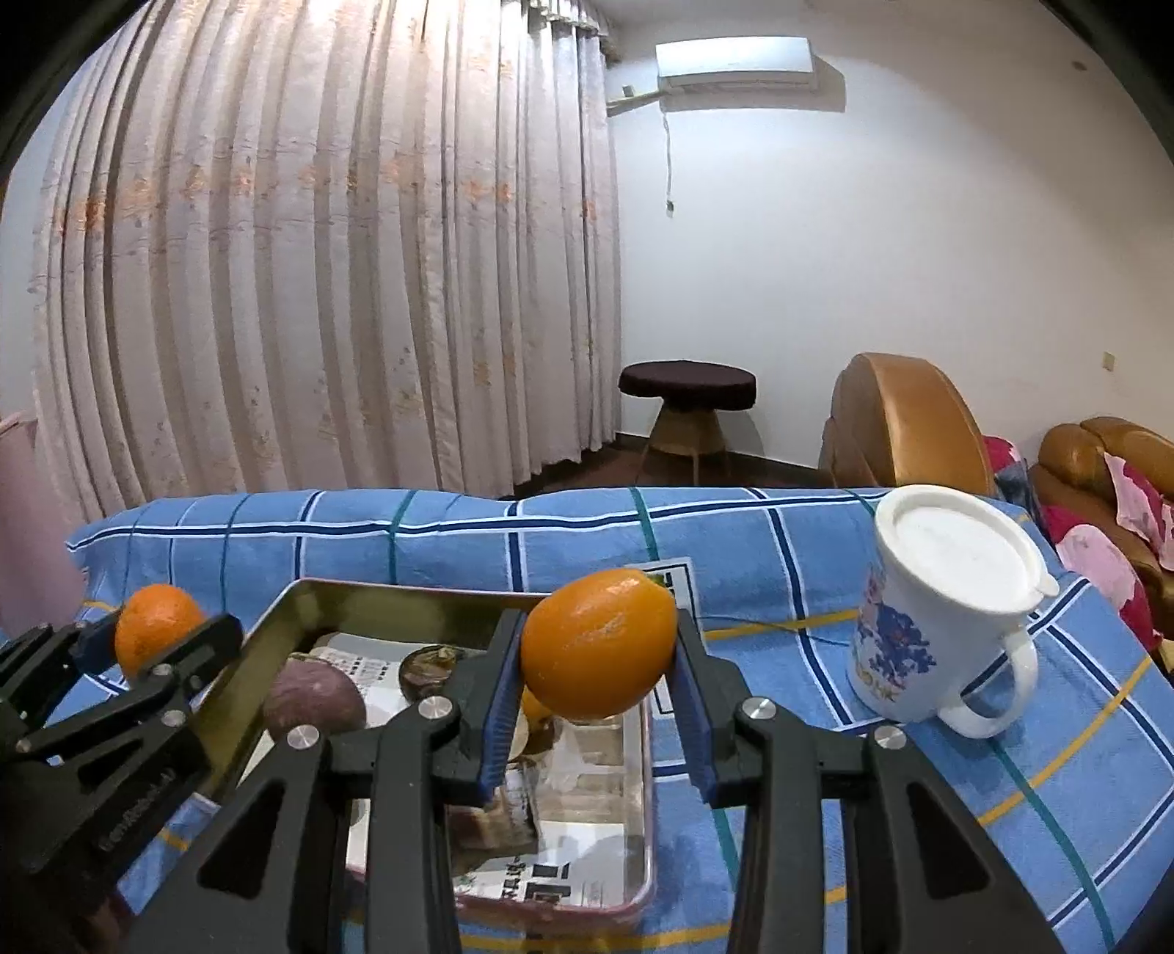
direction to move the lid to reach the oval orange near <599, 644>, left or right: left
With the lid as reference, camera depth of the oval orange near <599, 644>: closer.
